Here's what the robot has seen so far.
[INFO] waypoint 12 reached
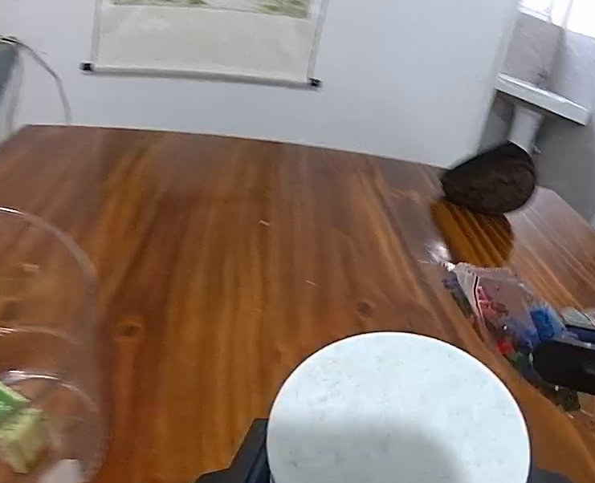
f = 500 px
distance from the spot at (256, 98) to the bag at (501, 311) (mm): 1515
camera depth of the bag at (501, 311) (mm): 182
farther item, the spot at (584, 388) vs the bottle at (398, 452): spot at (584, 388)
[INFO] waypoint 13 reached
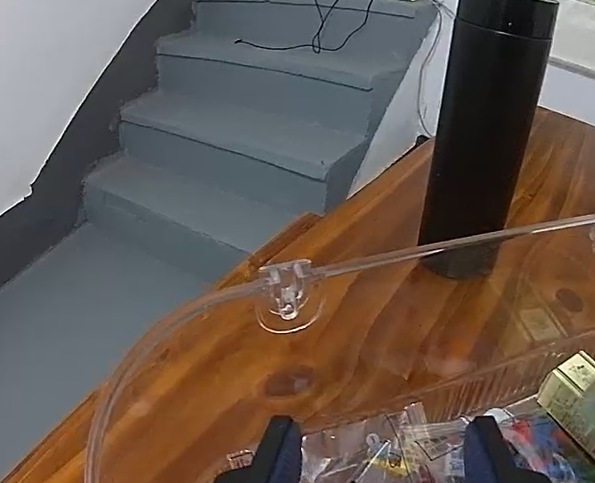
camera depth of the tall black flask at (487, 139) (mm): 288
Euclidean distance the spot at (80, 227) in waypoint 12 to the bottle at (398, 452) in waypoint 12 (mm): 475
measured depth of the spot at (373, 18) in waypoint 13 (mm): 1457
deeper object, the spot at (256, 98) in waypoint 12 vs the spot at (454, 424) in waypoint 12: spot at (256, 98) in waypoint 12
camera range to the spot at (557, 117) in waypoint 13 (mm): 666
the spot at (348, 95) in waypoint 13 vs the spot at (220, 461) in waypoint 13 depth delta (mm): 1194
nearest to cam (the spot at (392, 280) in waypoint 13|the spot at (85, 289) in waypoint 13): spot at (392, 280) in waypoint 13
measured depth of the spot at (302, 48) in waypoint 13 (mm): 1611
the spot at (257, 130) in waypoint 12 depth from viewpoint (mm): 1645
